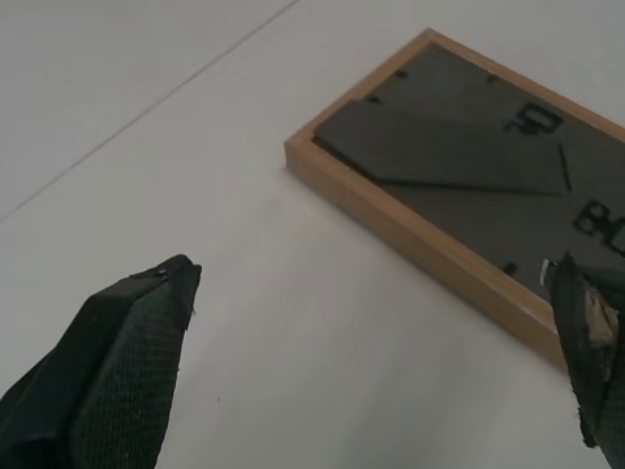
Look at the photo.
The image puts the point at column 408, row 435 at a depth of one hundred eighty-two millimetres.
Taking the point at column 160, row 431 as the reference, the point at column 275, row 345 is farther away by one hundred seventeen millimetres.
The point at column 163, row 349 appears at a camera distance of eighty-six millimetres.
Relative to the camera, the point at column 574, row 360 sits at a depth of eighty-six millimetres.
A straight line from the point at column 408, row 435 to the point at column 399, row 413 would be eight millimetres long.
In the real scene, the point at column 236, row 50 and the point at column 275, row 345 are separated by one hundred seventy-two millimetres, point to point.
